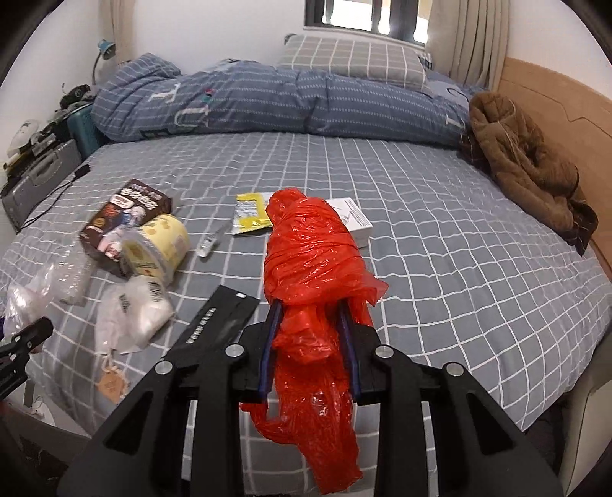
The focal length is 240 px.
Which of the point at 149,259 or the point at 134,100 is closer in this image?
the point at 149,259

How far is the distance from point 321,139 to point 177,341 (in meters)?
0.70

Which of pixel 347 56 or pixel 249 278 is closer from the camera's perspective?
pixel 249 278

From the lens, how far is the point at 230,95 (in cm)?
61.8

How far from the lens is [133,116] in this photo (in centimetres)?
65.1

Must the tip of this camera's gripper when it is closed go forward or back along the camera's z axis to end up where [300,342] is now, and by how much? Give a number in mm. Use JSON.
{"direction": "back", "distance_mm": 39}

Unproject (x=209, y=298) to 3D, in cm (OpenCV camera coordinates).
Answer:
(-12.1, 5.8, 25.7)

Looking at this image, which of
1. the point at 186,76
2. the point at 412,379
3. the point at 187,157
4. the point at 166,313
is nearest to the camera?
the point at 412,379

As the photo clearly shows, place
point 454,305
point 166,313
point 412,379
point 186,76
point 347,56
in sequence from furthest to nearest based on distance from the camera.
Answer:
point 347,56 > point 186,76 > point 454,305 > point 166,313 > point 412,379

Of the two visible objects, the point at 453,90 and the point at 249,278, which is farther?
the point at 453,90

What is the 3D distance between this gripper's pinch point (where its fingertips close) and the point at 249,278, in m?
0.17

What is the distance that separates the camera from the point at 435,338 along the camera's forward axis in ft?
0.78

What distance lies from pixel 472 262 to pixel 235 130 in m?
0.78

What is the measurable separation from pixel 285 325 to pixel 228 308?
0.18m

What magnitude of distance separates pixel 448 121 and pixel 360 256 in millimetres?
889

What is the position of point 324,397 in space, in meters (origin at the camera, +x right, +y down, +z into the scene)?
(0.005, 0.064, 0.088)

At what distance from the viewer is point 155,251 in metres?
0.22

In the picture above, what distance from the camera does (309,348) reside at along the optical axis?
8.8 cm

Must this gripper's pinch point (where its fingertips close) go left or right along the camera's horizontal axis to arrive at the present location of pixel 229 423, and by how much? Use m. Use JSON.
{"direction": "left", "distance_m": 0.022}

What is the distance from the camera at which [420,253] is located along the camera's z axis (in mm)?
335

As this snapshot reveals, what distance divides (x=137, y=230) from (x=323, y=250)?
9.21 inches

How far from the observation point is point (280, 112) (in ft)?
2.16

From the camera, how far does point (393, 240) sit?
353mm

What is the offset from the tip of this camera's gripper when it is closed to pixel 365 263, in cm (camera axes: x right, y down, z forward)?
(7.3, -1.8, 18.8)

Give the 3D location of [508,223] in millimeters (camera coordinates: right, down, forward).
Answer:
(469, -62, 416)

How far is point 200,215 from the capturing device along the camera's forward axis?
37.0 centimetres

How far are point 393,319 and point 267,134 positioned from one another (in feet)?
2.27
